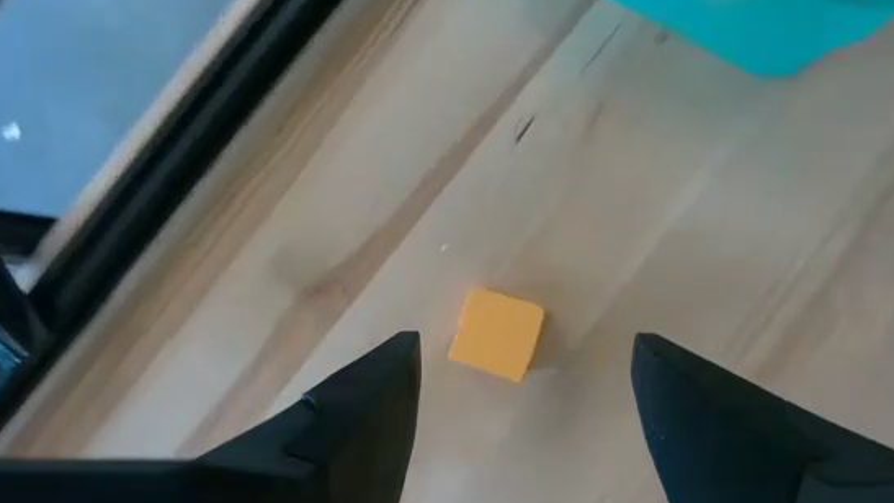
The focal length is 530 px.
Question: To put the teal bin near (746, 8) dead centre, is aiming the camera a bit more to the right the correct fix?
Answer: yes

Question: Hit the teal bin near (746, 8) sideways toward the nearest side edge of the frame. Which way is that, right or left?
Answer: right

